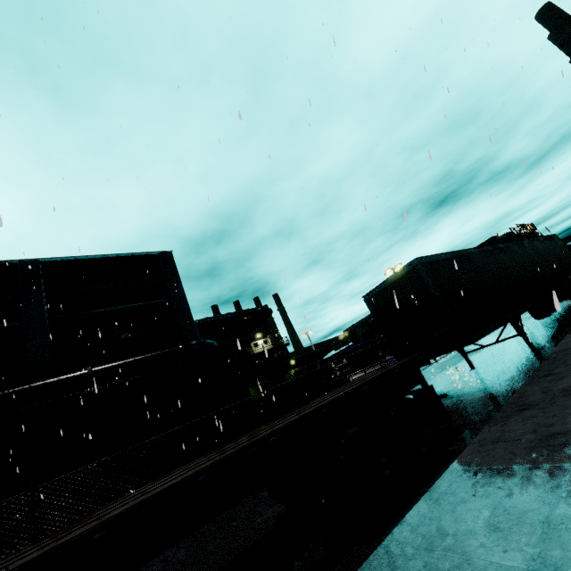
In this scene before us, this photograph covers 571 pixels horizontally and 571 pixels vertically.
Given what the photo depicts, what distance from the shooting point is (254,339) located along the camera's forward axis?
40.4 m

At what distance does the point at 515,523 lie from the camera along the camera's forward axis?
2.13 metres

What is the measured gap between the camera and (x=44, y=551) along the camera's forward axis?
254 centimetres

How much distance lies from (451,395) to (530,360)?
8.24 feet

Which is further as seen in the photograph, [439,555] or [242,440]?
[242,440]

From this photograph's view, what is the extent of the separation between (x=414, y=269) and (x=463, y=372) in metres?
5.72

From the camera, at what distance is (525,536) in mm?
1982

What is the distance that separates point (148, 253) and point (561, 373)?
74.9 feet

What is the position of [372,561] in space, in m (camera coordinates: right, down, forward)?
(0.74, 2.35, 2.43)

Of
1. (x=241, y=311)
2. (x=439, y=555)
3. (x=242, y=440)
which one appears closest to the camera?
(x=439, y=555)

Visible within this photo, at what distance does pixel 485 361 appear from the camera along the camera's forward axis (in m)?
11.5

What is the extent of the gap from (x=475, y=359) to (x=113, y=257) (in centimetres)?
2281

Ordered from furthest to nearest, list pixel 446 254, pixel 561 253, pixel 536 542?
1. pixel 561 253
2. pixel 446 254
3. pixel 536 542

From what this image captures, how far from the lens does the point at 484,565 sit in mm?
1909

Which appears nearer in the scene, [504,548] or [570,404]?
[504,548]

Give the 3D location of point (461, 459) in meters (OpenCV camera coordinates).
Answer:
(2.14, 2.11, 3.47)

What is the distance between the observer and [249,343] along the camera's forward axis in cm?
3969

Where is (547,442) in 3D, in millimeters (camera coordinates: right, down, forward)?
(2746, 1642, 2994)

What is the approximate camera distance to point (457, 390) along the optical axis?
357 inches

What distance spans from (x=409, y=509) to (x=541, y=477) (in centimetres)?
199

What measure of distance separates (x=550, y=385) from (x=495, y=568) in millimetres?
3843

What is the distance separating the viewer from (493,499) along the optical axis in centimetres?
250

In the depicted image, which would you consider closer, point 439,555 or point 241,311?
point 439,555
